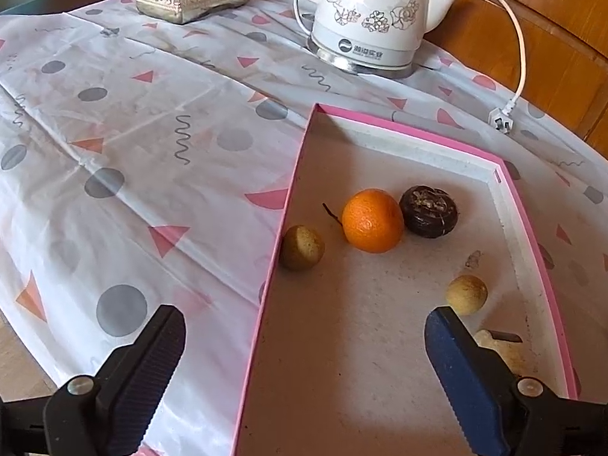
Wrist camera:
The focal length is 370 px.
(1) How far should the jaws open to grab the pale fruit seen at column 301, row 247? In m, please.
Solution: around 0.024 m
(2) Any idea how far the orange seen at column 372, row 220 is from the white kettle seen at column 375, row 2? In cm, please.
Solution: around 30.4 cm
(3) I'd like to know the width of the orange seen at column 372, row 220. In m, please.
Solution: around 0.037 m
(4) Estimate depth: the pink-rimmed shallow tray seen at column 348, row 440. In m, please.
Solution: around 0.153 m
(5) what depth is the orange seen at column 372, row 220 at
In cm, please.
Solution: around 21.6 cm
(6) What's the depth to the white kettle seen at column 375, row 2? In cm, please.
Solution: around 38.4 cm
